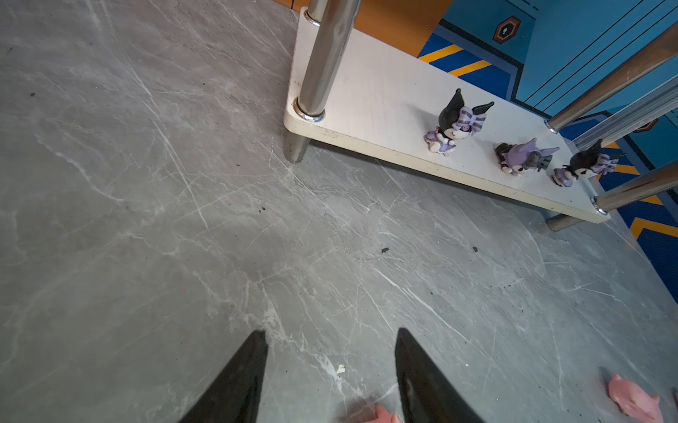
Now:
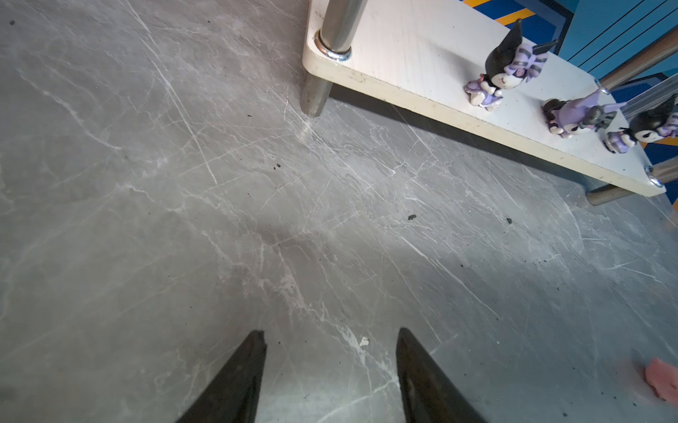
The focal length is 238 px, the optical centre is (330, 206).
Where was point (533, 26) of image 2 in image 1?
[490, 74]
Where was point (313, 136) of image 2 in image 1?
[295, 180]
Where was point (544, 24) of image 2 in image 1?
[500, 73]
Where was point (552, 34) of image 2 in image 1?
[508, 80]
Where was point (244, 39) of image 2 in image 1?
[234, 97]
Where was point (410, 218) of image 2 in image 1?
[383, 251]
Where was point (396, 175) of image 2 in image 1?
[370, 212]
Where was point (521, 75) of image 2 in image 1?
[467, 130]
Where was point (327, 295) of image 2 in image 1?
[306, 326]
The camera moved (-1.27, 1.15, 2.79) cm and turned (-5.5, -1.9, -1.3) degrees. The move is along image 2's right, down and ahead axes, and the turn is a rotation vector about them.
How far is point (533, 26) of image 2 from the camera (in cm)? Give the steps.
Same point in image 1: (490, 74)
Lens distortion: small, but non-square pixels can throw off triangulation
Depth by eye: about 47.8 cm
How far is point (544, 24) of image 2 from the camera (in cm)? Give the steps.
Same point in image 1: (500, 73)
Lens distortion: small, but non-square pixels can throw off triangulation
Depth by eye: about 47.4 cm
